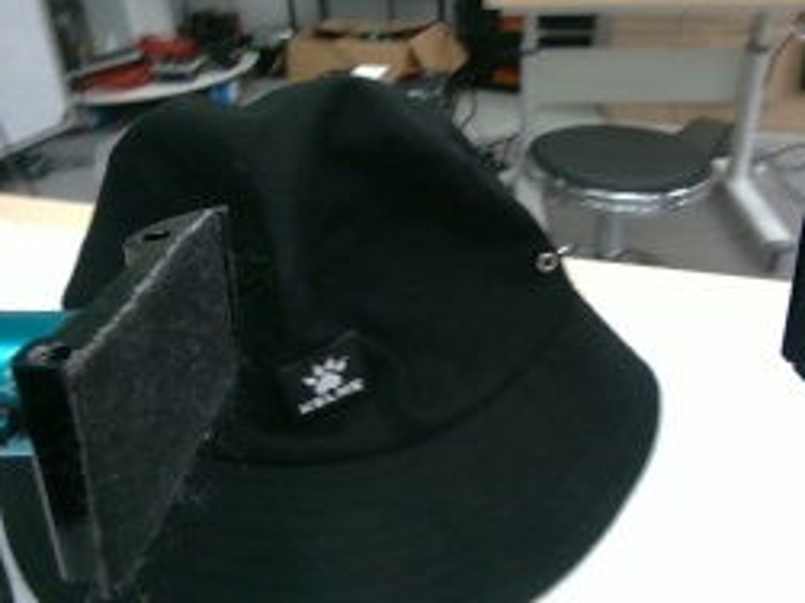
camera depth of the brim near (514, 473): 27 cm
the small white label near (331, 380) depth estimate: 25 cm
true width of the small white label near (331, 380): 3 cm
